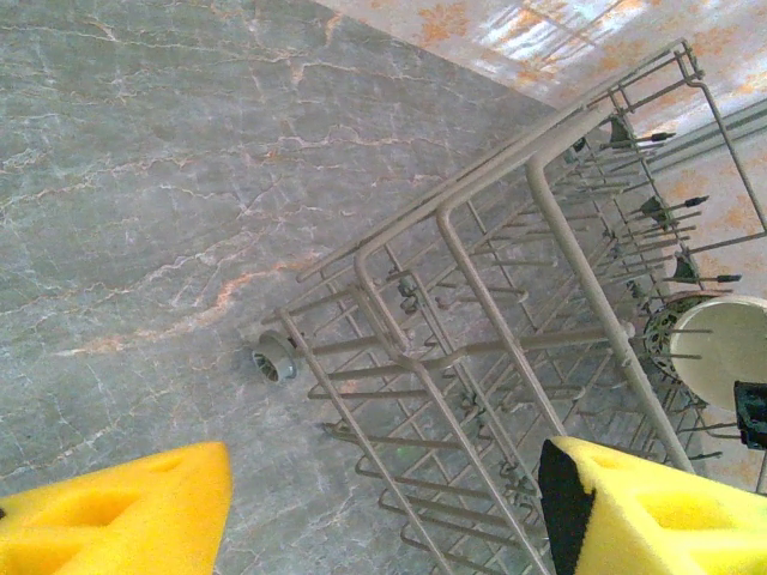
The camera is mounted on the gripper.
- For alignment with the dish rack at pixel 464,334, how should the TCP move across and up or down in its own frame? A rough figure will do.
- right by 7cm, then down by 16cm
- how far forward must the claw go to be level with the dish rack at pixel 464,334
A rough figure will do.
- 31cm
